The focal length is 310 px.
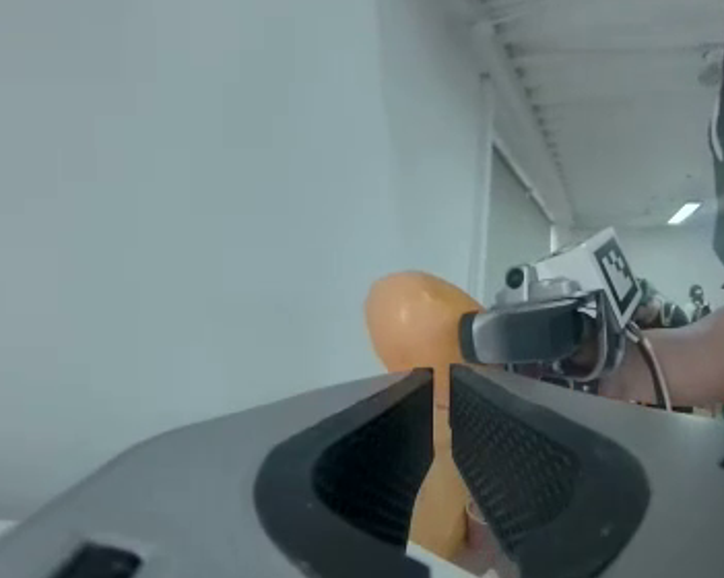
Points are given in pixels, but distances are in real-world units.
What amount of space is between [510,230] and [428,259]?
80.30 inches

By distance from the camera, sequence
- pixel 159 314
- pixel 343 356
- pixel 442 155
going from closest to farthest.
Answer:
pixel 159 314
pixel 343 356
pixel 442 155

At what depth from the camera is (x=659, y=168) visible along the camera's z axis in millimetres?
2319

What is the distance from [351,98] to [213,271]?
0.635 m

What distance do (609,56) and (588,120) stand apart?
0.831 m

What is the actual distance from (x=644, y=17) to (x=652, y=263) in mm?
4085

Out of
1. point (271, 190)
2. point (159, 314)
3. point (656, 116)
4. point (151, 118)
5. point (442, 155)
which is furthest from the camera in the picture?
point (656, 116)

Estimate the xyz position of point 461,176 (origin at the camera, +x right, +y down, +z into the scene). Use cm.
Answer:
(50.5, -57.4, 147.0)

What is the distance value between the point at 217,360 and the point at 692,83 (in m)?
3.086

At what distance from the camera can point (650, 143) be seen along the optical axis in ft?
6.475

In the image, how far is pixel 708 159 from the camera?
1826 mm

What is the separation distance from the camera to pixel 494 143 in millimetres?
2268

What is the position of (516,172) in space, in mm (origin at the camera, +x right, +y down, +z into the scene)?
(1610, -1187, 2816)

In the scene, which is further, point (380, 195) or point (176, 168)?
point (380, 195)

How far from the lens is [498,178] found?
2494 mm

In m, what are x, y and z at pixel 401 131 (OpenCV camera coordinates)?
(0.133, -0.587, 1.053)

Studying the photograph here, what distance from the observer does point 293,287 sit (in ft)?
2.632

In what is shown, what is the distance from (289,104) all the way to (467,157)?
1.144m

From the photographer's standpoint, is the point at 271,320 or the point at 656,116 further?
the point at 656,116

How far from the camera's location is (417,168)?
1.165 metres

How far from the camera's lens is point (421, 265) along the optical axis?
1275 mm

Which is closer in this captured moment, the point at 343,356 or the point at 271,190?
the point at 271,190

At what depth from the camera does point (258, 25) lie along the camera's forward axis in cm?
54.6
